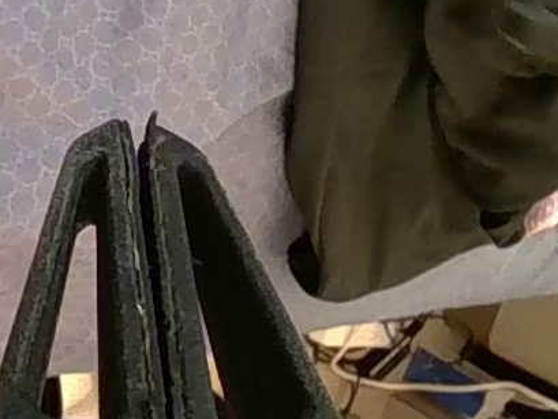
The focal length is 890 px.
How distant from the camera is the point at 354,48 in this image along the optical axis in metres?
0.28

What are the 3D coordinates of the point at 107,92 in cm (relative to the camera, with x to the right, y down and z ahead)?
(-4.7, -3.2, 24.0)

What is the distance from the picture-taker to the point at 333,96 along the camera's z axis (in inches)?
11.35

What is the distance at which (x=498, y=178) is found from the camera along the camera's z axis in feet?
1.12

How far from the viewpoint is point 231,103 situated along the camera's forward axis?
0.28 m

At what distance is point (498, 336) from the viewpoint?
1597 millimetres

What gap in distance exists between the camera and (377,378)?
1590mm

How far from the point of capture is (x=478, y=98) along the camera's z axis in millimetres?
318

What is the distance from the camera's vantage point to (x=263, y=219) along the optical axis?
324mm

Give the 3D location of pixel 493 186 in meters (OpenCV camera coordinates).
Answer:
(0.073, -0.009, 0.346)

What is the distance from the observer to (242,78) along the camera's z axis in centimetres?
27.8

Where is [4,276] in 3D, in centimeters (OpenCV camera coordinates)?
(-7.9, 2.0, 24.9)
